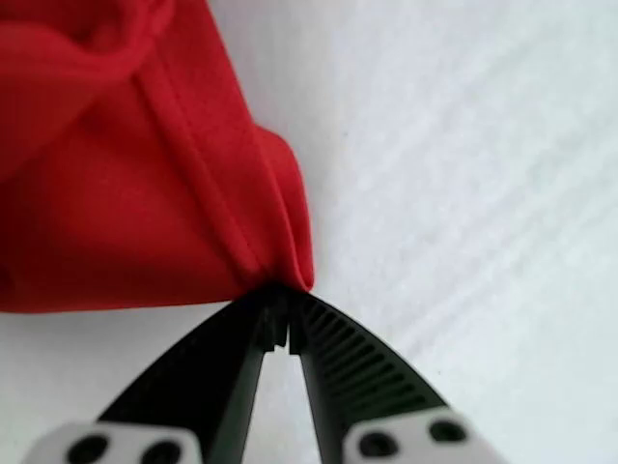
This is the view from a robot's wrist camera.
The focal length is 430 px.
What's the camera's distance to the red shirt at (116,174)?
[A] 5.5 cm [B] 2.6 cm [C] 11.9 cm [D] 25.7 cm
C

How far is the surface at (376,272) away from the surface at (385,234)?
1.8 cm

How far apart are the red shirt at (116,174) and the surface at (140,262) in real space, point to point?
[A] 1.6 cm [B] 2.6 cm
B

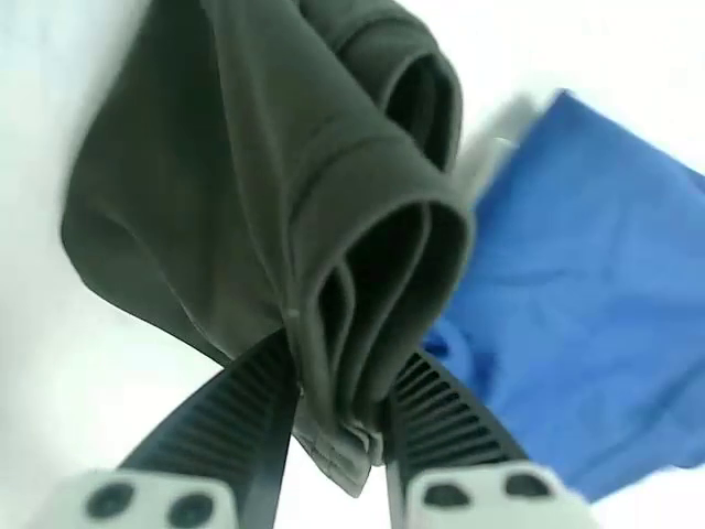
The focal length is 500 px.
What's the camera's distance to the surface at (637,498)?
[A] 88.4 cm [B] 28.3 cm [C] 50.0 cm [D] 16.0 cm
B

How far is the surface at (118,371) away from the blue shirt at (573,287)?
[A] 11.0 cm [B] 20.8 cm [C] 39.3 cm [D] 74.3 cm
B

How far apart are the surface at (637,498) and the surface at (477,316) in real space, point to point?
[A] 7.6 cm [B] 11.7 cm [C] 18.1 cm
C

